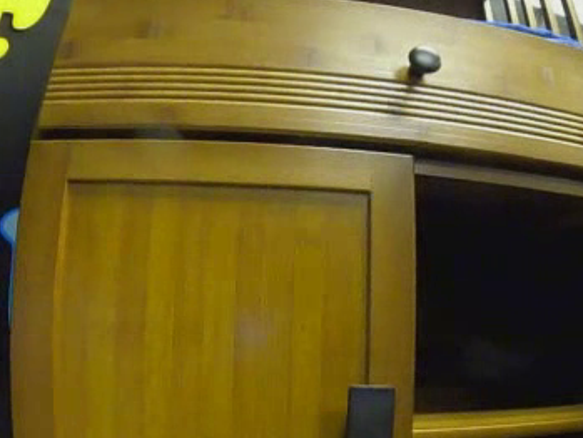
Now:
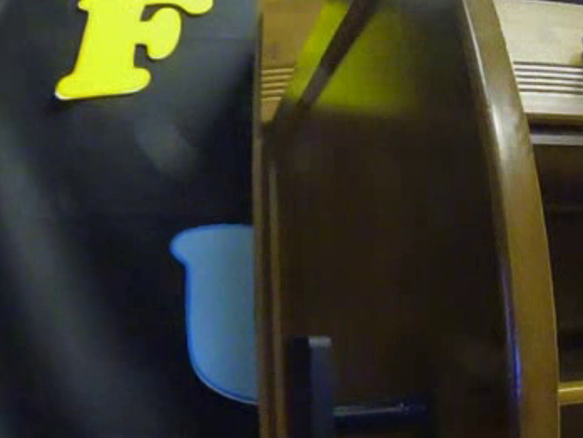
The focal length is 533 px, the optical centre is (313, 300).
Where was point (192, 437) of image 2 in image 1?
[7, 421]
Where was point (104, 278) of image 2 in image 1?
out of view
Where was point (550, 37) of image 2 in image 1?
[382, 48]
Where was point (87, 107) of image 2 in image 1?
out of view
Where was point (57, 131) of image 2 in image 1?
out of view
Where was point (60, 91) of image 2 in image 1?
out of view
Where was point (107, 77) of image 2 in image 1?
out of view
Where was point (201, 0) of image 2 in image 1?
out of view
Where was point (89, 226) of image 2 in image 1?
out of view
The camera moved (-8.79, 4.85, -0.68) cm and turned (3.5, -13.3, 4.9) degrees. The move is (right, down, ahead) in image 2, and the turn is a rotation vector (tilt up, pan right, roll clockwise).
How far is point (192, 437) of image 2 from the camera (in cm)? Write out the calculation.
Match in image 1: (7, 421)
Lens distortion: too large to triangulate
Depth ~ 76.7 cm
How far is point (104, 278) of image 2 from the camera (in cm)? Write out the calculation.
Match in image 1: out of view, so can't triangulate
Depth ~ 80.4 cm
